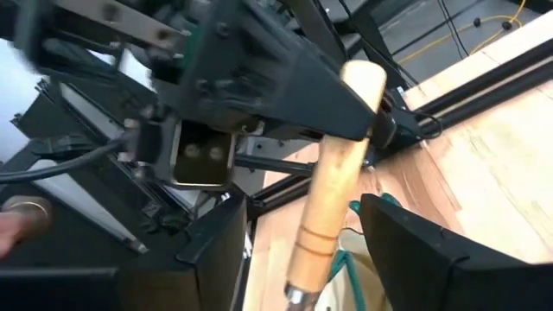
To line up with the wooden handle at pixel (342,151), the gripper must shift right.
